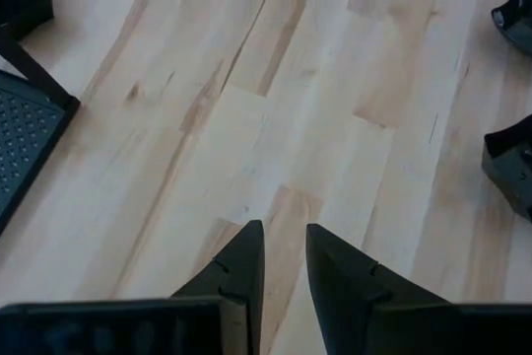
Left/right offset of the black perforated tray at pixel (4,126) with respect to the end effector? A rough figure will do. Left by 261 mm.
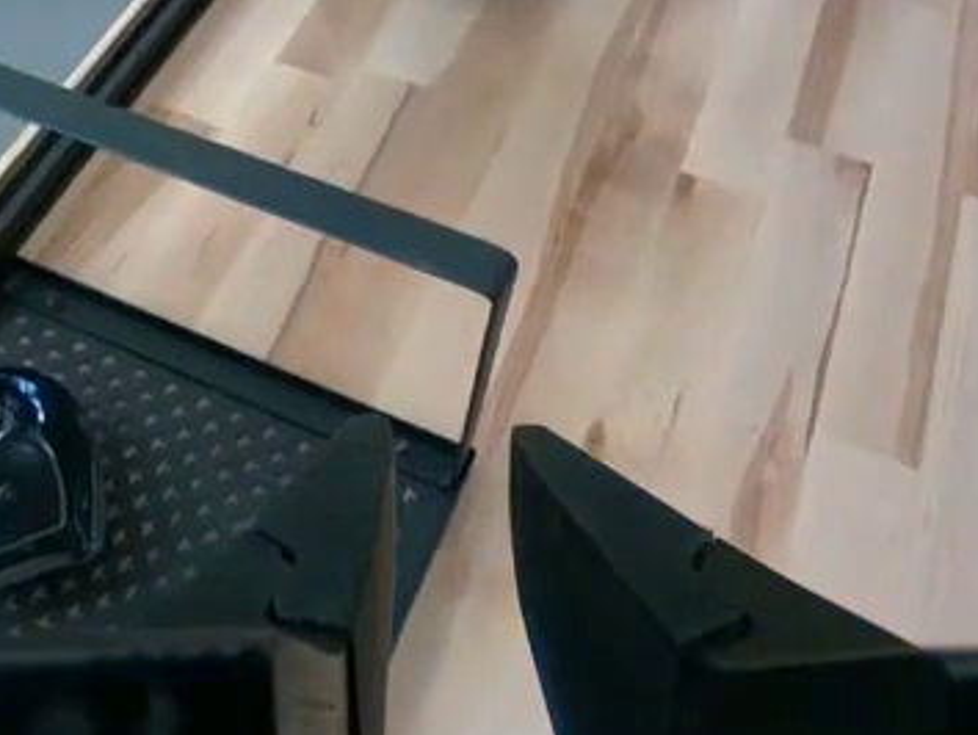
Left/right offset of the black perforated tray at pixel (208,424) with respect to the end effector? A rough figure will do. Left by 82 mm.
